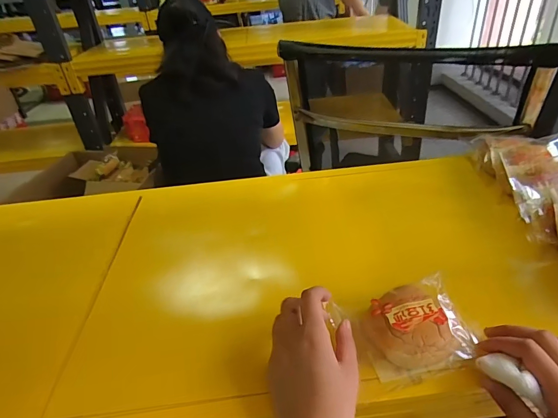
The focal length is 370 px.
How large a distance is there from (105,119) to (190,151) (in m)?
0.890

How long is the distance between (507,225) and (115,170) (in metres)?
1.347

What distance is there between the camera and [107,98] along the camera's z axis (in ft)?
5.761

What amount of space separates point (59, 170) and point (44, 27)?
0.497 m

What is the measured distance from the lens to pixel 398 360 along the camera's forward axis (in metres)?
0.326

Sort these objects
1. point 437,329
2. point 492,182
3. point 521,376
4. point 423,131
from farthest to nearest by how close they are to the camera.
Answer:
1. point 423,131
2. point 492,182
3. point 437,329
4. point 521,376

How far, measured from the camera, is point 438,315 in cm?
33.8

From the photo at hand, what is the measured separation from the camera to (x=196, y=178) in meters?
1.068

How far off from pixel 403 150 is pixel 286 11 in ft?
3.544

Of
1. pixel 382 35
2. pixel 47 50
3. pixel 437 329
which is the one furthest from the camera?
pixel 382 35

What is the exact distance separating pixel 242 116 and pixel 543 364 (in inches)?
35.79

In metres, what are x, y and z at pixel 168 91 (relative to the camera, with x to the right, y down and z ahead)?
(-0.288, -0.308, 0.988)

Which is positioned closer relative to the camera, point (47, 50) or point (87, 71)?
point (47, 50)

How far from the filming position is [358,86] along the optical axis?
2.066 m

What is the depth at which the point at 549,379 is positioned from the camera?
0.276 metres

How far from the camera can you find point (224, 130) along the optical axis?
1044 mm

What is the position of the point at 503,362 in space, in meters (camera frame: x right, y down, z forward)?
(0.180, 0.123, 0.294)

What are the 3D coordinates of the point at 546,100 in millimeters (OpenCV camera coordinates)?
(418, -171, 573)

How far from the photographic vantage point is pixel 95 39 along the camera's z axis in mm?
1642

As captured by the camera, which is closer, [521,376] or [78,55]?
[521,376]

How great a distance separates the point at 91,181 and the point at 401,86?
1.326 meters

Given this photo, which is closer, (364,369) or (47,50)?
(364,369)

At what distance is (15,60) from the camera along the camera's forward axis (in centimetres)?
132.7
